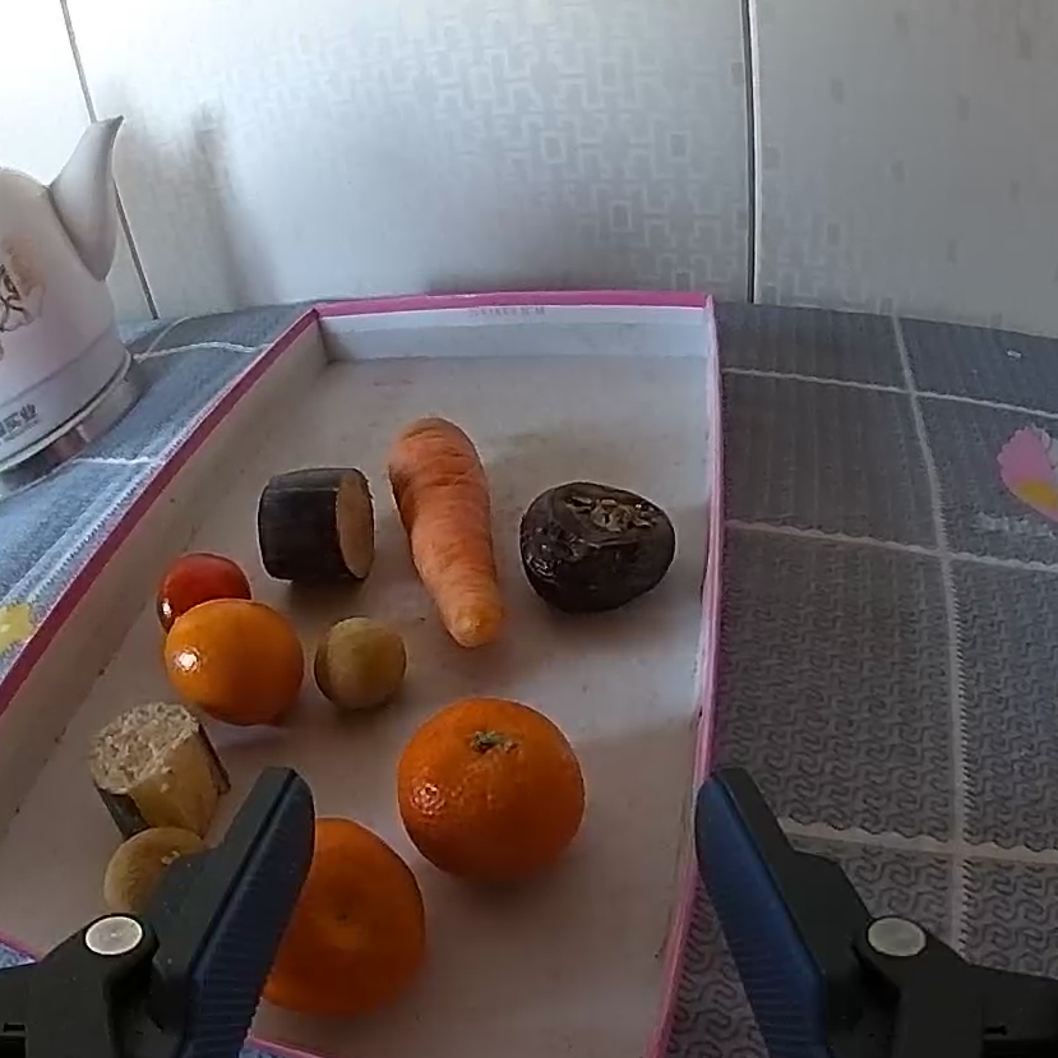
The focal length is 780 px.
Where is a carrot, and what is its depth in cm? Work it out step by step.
Pixel: (438, 477)
Edges: (410, 543), (489, 520)
Size in pixels = √((489 − 410)² + (543 − 520)²) = 82 px
Physical size ≈ 2.4 cm
Distance = focal length × physical size / size in pixels = 780 × 2.4 / 82 = 22.8 cm
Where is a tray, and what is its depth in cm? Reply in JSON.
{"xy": [544, 996], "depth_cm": 14.2}
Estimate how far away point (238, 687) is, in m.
0.187
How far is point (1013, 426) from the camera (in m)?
0.267
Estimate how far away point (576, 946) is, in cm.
15.0
